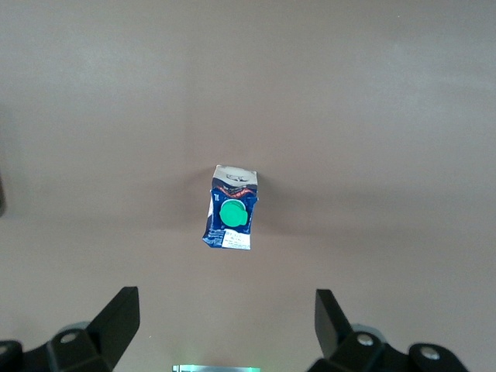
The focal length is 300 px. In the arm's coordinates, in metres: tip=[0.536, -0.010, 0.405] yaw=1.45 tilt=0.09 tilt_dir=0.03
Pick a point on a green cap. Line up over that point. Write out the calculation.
Green cap: pixel (233, 209)
Where the gripper would land: (237, 196)
Offset right in the image ≈ -0.005 m
Offset up in the image ≈ -0.012 m
Image right, in the arm's axes = (cos(yaw), sin(yaw)) = (cos(1.45), sin(1.45)) = (0.121, 0.993)
Image up, in the arm's axes = (-sin(yaw), cos(yaw)) = (-0.993, 0.121)
Move = offset right × image right + offset up × image up = -0.005 × (0.121, 0.993) + (-0.012) × (-0.993, 0.121) = (0.011, -0.006) m
New position = tip + move = (0.536, -0.010) + (0.011, -0.006) = (0.547, -0.016) m
Distance to move = √(0.011² + (-0.006)²) = 0.013 m
Lined up to begin with (within 0.02 m)? 0.013 < 0.02, so yes
